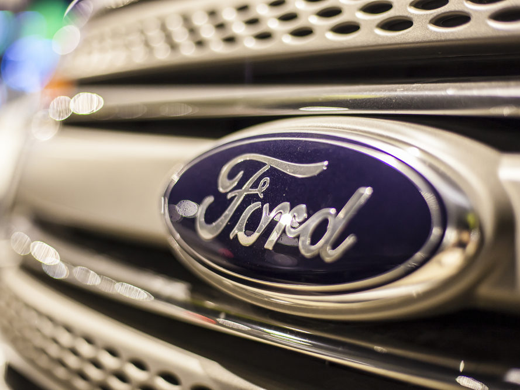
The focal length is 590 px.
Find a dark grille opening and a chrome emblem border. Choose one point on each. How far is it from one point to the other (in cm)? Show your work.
Dark grille opening: at (512, 14), depth ≈ 42.1 cm
Chrome emblem border: at (375, 288), depth ≈ 42.2 cm
Gap in the image plane ≈ 21.7 cm
Depth gap = 42.2 - 42.1 = 0.1 cm
Straight-line distance = √(gap in the image plane² + depth gap²) = √(21.7² + 0.1²) = 21.7 cm
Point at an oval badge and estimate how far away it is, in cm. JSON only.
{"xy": [303, 214], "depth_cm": 44.6}
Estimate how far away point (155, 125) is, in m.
0.649
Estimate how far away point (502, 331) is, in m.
0.432
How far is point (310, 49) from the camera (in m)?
0.508
